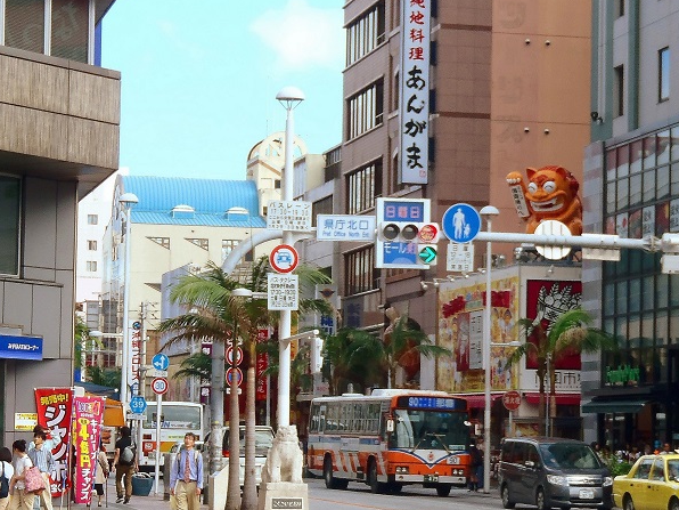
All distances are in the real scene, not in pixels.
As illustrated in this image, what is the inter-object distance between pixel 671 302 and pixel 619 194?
5620 mm

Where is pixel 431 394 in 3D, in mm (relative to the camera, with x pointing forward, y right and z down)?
(51402, 2810, 4256)

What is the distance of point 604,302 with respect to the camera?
6045 cm

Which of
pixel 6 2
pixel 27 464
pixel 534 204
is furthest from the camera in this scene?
pixel 534 204

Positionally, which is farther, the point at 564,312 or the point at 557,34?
the point at 557,34

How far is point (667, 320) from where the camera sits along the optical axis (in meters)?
54.9

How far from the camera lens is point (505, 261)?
73.2 m

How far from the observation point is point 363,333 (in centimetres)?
7689

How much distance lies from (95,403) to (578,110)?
45752 mm

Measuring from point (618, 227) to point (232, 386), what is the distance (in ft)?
81.6

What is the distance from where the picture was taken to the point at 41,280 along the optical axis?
33.1 meters

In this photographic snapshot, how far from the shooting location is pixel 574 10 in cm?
7777

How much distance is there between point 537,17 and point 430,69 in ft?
18.6

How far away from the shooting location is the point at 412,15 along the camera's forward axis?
75.6m

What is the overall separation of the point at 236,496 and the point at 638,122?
2695 centimetres

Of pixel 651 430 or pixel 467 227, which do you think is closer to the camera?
pixel 467 227

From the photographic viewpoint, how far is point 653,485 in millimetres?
36106

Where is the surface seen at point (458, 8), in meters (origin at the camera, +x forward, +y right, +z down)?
(76.81, 5.47, -11.31)

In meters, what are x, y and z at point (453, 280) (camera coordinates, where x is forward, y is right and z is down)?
(72.79, 4.97, 1.09)

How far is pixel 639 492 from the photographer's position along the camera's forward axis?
121ft

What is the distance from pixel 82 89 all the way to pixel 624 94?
30571 mm

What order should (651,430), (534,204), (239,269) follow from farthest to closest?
(534,204) → (651,430) → (239,269)
